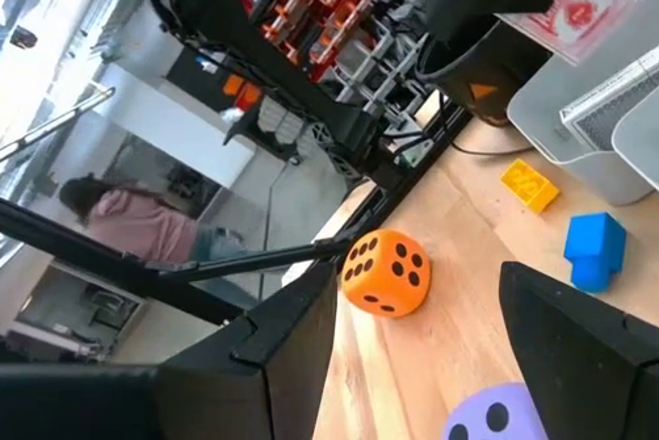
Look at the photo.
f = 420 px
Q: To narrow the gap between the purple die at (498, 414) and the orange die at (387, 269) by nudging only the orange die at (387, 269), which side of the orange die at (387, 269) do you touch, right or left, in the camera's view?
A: left
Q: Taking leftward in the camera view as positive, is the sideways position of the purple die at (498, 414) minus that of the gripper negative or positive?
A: negative
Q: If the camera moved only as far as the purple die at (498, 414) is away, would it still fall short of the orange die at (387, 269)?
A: yes
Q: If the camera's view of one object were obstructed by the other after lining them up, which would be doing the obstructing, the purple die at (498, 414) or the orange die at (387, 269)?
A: the purple die
